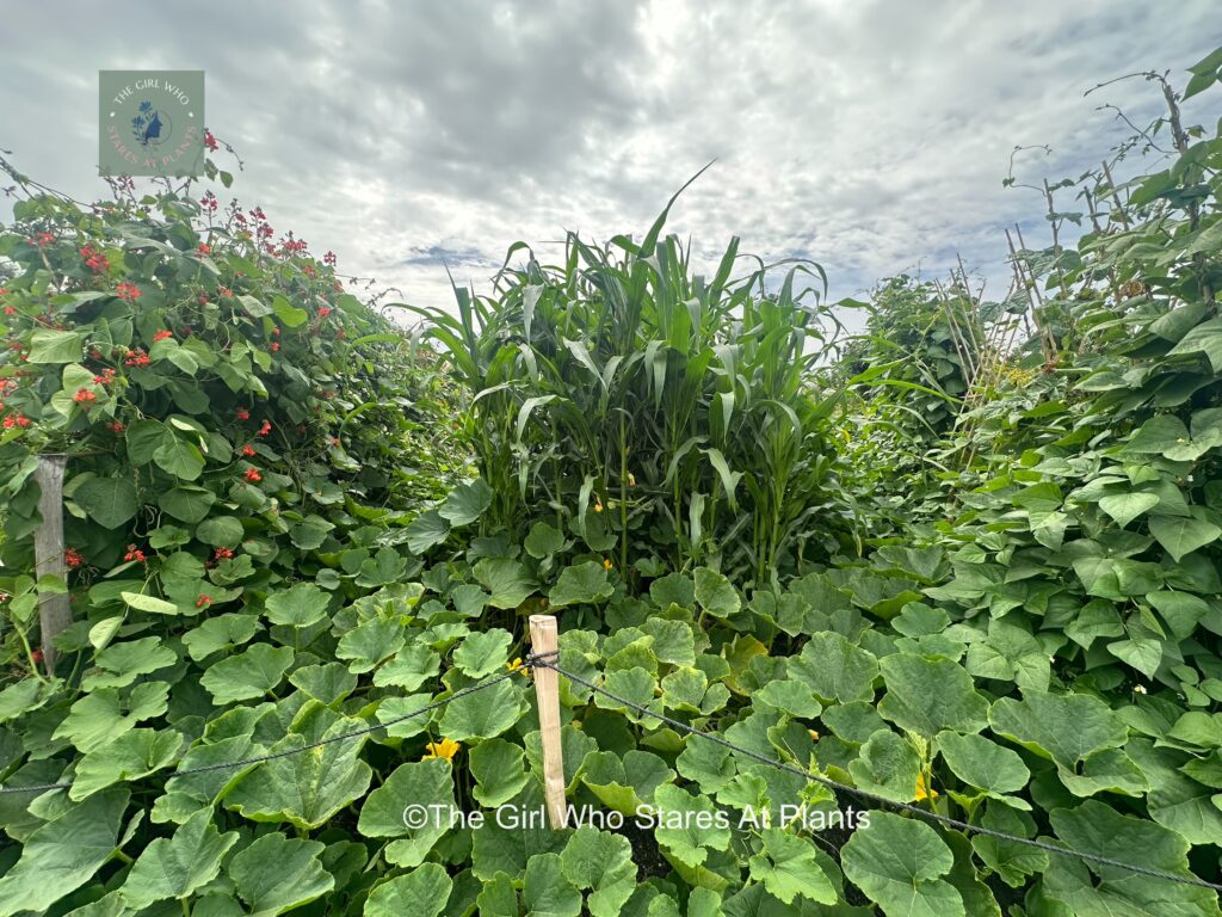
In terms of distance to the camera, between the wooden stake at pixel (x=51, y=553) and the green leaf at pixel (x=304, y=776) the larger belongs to the wooden stake.
